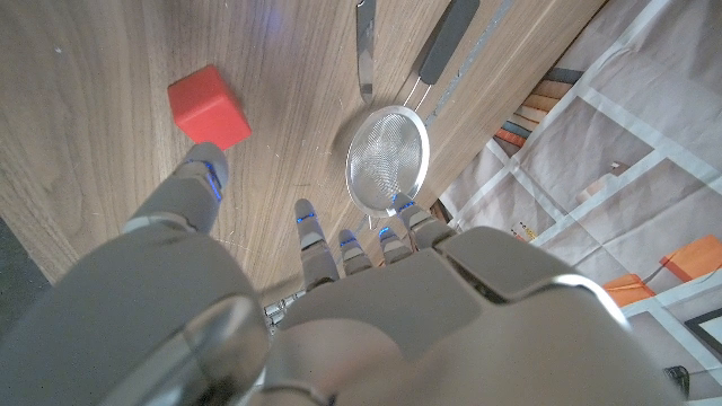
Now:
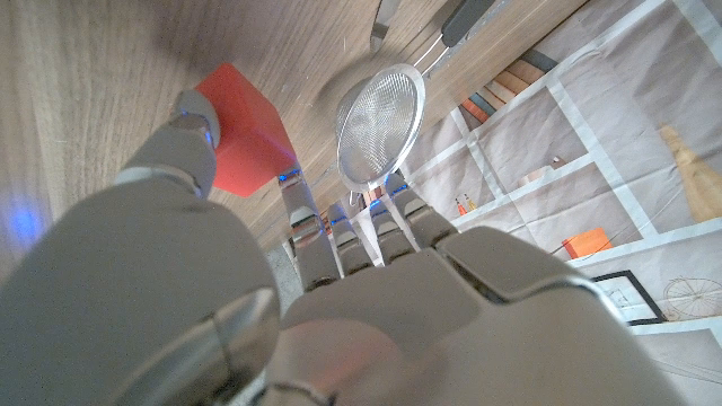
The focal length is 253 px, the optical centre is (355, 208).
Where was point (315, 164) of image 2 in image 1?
[352, 207]
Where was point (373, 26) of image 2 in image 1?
[360, 86]
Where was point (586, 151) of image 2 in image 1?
[651, 148]
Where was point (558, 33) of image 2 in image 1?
[576, 46]
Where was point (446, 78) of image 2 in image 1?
[457, 113]
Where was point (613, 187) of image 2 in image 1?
[706, 182]
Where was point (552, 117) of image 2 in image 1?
[595, 124]
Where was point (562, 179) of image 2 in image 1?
[631, 185]
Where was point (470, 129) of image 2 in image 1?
[510, 155]
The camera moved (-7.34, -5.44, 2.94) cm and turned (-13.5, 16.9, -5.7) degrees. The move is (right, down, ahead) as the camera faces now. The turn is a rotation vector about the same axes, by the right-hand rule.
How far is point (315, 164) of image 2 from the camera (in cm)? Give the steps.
Same point in image 1: (352, 207)
Lens distortion: small
Corrected for the turn = (352, 207) rotated by (13.5, -16.9, 5.7) degrees = (277, 140)
Disparity in x = 277 − 315 = -38 px
Pixels from centre = 277 − 355 = -78 px
Depth = (focal length × move right − pixels from centre × move ahead) / disparity = (253 × (-7.34) − (-78) × 2.94) / (-38) = (-1857.02 − (-229.32)) / (-38) = -1627.7 / (-38) = 42.8 cm
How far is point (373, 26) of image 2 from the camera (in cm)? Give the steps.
Same point in image 1: (360, 86)
Lens distortion: small, but non-square pixels can throw off triangulation
Depth by eye ≈ 21.3 cm
